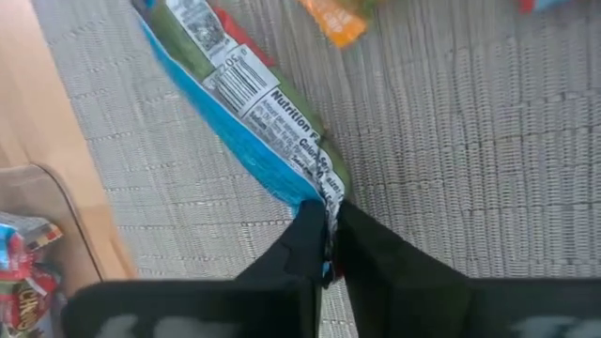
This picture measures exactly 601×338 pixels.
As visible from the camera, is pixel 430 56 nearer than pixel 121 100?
Yes

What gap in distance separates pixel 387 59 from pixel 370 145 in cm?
3.0

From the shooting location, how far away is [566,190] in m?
0.092

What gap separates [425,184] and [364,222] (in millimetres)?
34

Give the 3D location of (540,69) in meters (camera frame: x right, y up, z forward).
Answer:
(0.069, 0.028, 0.086)

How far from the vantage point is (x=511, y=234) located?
101mm

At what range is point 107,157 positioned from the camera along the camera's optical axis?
0.171m

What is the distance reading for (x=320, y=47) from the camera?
0.108 m

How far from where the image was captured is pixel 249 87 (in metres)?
0.102

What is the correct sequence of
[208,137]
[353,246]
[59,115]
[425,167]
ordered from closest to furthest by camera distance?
[353,246] → [425,167] → [208,137] → [59,115]

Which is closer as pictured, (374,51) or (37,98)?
(374,51)

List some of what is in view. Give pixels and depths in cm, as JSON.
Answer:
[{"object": "bar", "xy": [250, 99], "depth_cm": 10.2}]

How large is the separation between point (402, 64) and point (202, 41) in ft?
0.222

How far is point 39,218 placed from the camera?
202 mm

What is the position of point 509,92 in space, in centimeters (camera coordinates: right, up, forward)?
(6.3, 2.2, 9.0)

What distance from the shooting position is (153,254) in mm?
178

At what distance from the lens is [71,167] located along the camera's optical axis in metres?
0.188

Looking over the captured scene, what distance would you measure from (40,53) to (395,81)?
7.61 inches
